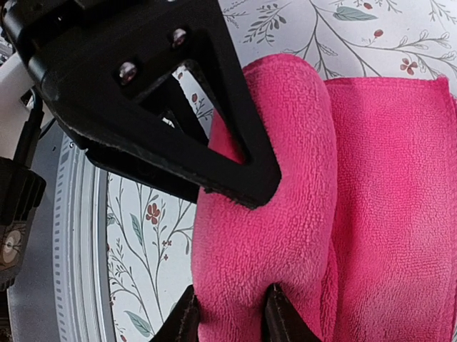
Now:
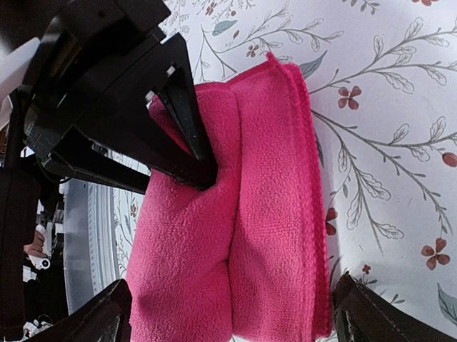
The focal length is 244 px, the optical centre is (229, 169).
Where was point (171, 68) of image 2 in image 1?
moved
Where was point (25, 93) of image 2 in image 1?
moved
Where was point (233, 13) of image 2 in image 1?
[368, 6]
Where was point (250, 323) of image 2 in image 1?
out of view
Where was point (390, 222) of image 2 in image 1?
out of view
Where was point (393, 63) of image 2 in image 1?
out of view
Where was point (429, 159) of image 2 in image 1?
out of view
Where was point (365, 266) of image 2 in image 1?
out of view
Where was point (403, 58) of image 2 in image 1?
out of view
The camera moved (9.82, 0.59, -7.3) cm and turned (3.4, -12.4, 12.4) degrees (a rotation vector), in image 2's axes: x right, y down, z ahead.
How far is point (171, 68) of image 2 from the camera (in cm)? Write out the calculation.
Same point in image 1: it moved, so can't triangulate
Depth by eye ≈ 9.8 cm
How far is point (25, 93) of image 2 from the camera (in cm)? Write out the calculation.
Same point in image 1: it moved, so can't triangulate
Depth by eye ≈ 6.7 cm
